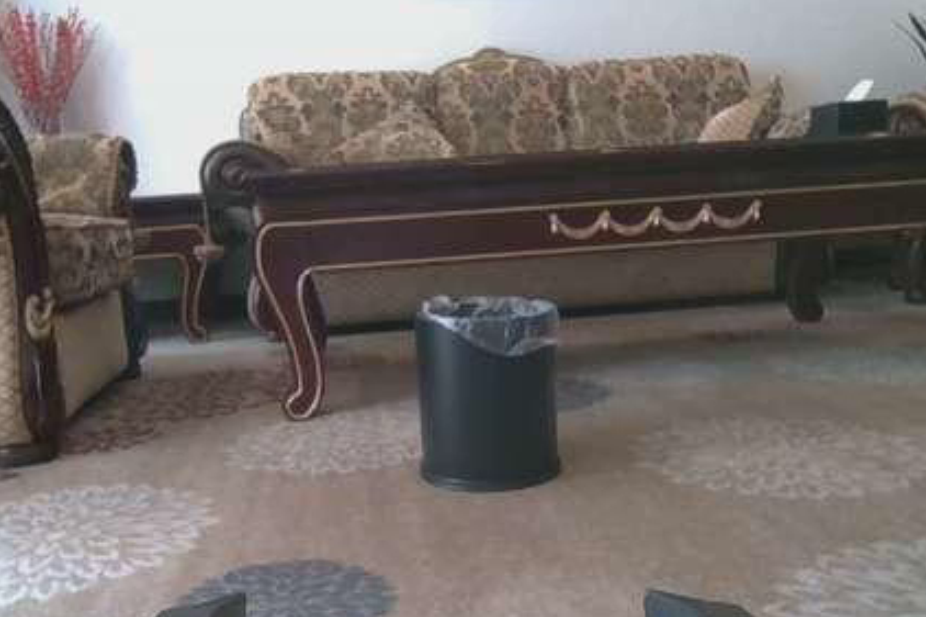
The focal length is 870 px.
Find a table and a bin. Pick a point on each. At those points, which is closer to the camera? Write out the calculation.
Table: pixel (641, 203), depth ≈ 180.0 cm
Bin: pixel (488, 391), depth ≈ 126.7 cm
Compare the depths: 126.7 < 180.0
Answer: bin
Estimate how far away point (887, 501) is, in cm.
115.7
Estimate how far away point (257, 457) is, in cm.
157.3
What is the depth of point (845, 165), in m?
1.82
